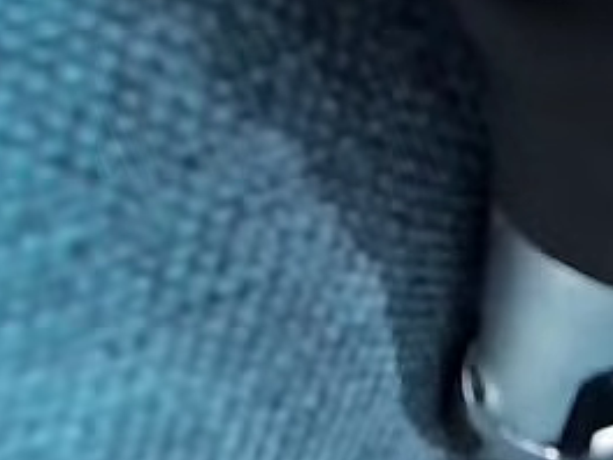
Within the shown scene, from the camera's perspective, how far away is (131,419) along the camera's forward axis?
0.086 meters

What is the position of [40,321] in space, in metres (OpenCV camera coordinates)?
(-0.028, 0.010, 0.083)

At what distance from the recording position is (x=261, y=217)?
0.273 feet

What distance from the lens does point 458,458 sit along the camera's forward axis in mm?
109

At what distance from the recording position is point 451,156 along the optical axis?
0.292 ft

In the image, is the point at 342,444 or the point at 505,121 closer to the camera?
the point at 505,121

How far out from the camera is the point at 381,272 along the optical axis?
91mm

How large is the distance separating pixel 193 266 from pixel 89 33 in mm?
27

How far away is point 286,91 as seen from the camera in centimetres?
7.9

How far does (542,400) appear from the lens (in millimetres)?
88

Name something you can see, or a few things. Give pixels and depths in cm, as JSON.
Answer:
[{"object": "blue cloth", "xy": [1, 284], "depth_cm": 8.2}]

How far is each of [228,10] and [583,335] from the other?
54 mm

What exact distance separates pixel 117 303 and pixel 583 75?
55 mm

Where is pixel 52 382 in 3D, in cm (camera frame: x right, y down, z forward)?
(-2.7, 1.6, 8.5)

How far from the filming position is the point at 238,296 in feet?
0.278
